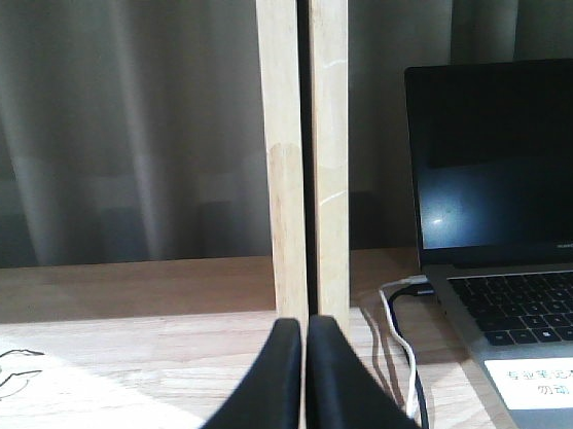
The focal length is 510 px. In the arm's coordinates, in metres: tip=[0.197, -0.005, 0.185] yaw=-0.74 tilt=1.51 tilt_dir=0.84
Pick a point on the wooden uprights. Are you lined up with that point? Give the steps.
Wooden uprights: pixel (285, 154)
Spot straight below the gripper: below the picture
Error right in the picture ≈ -0.007 m
Error up in the picture ≈ 0.141 m
Picture right, in the arm's axes = (cos(yaw), sin(yaw)) = (cos(-0.74), sin(-0.74)) = (0.738, -0.674)
Picture up, in the arm's axes = (-sin(yaw), cos(yaw)) = (0.674, 0.738)
Move = error right * picture right + error up * picture up = -0.007 * (0.738, -0.674) + 0.141 * (0.674, 0.738) = (0.090, 0.109) m
New position = tip + move = (0.197, -0.005) + (0.090, 0.109) = (0.287, 0.104) m
Distance to move = sqrt(0.090^2 + 0.109^2) = 0.141 m
Lined up (within 0.02 m)? 0.141 >= 0.02, so no
